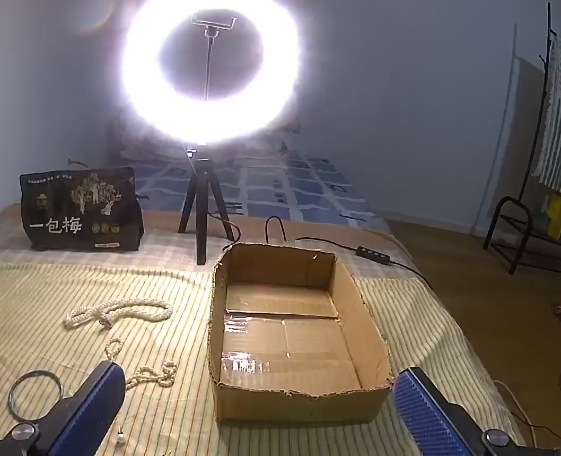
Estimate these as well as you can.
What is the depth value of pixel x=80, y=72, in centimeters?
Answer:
87.8 centimeters
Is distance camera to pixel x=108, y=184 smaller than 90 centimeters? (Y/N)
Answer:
Y
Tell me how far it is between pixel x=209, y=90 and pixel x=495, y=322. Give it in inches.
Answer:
51.0 inches
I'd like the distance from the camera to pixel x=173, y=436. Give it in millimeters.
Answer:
241 millimeters
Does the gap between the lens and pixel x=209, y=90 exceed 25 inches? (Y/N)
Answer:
N
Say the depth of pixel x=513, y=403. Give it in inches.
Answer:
26.7 inches
